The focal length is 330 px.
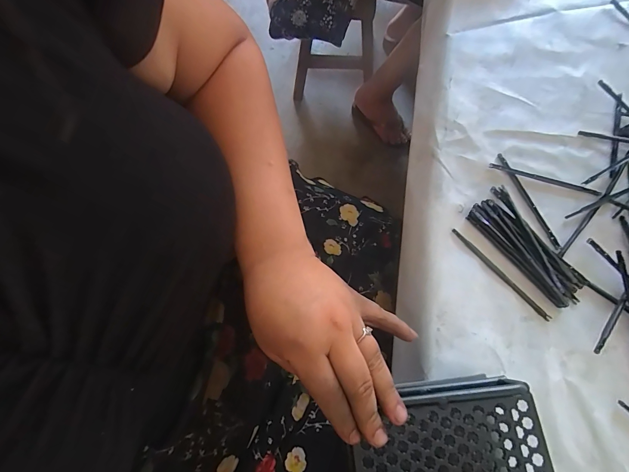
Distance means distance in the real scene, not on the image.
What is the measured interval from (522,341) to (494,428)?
0.128 meters

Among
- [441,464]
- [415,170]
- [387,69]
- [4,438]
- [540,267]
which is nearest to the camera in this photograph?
[4,438]

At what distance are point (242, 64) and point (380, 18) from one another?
988mm

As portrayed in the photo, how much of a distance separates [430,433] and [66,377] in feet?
0.779

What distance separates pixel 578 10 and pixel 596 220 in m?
0.335

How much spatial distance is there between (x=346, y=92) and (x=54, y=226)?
98.6cm

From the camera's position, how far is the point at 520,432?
0.805 ft

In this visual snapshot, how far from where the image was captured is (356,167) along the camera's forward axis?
107.0 cm

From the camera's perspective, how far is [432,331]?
1.135 feet

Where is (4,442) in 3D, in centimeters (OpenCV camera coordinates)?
(-13.0, 8.6, 13.6)

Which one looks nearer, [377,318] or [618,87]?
[377,318]

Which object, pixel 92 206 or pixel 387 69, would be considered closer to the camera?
pixel 92 206

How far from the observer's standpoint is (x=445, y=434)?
24.4 cm

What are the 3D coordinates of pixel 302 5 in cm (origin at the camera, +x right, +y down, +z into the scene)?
(-2.8, -52.0, 73.5)

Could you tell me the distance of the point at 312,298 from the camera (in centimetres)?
23.6

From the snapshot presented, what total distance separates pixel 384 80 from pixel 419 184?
25.50 inches

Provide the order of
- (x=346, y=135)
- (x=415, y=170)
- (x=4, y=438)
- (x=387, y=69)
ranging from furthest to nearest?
(x=346, y=135)
(x=387, y=69)
(x=415, y=170)
(x=4, y=438)

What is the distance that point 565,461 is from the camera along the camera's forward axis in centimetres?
30.4

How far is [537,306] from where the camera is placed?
351 millimetres

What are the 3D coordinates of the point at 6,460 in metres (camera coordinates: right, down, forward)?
(-0.129, 0.094, 0.136)

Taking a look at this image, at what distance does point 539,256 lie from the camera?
36.3cm

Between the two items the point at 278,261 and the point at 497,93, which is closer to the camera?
the point at 278,261

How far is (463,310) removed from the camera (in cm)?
35.0
